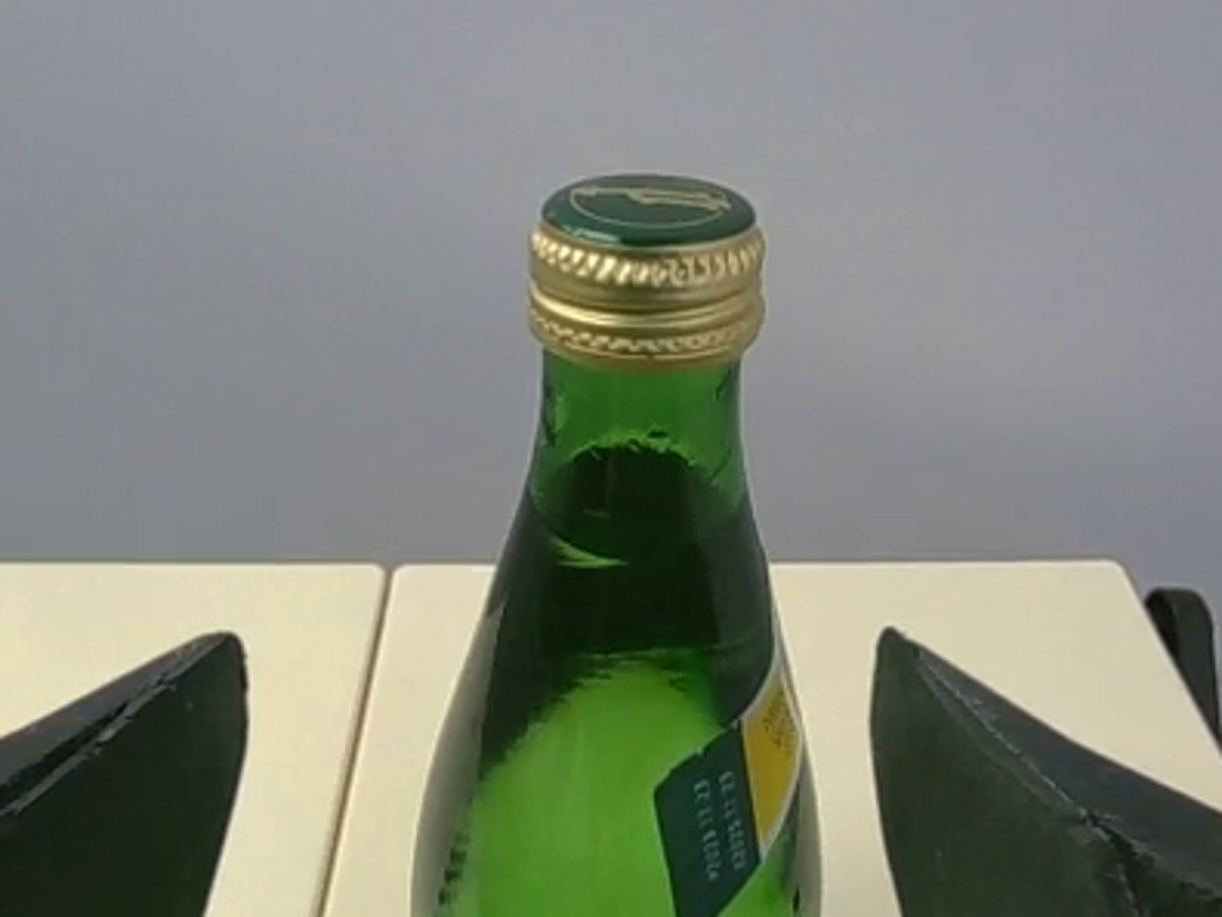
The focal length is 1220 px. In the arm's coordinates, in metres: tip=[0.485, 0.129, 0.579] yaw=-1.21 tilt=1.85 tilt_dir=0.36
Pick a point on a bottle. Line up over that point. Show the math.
Bottle: pixel (615, 853)
Where the gripper would land: (552, 768)
Gap right in the picture ≈ 0.008 m
Gap up in the picture ≈ -0.003 m
Picture right, in the arm's axes = (cos(yaw), sin(yaw)) = (cos(-1.21), sin(-1.21)) = (0.353, -0.936)
Picture up, in the arm's axes = (-sin(yaw), cos(yaw)) = (0.936, 0.353)
Move = gap right × picture right + gap up × picture up = 0.008 × (0.353, -0.936) + (-0.003) × (0.936, 0.353) = (0.000, -0.009) m
Target = tip + move = (0.485, 0.129) + (0.000, -0.009) = (0.485, 0.120) m
Length of the move = √(0.000² + (-0.009)²) = 0.009 m
Lined up to begin with (within 0.02 m)? 0.009 < 0.02, so yes
